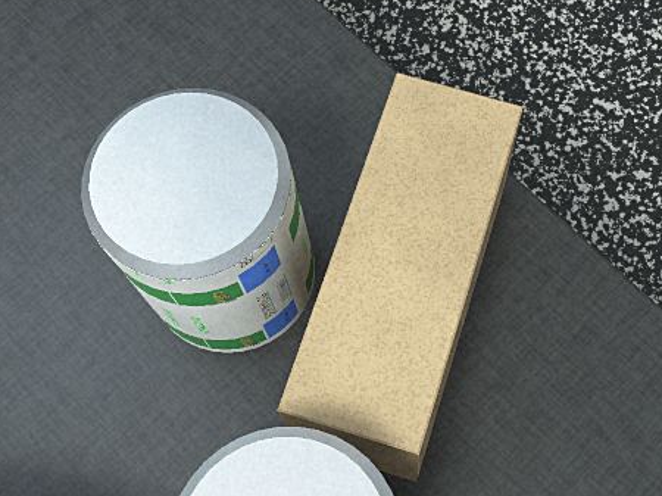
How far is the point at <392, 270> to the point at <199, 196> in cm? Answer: 8 cm
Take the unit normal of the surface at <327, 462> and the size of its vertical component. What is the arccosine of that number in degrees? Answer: 0°
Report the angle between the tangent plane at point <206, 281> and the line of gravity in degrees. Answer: 1°
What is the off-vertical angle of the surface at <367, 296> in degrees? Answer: 90°
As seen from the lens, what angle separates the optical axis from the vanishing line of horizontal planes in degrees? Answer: 69°
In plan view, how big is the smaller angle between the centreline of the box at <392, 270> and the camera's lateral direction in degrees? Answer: 71°
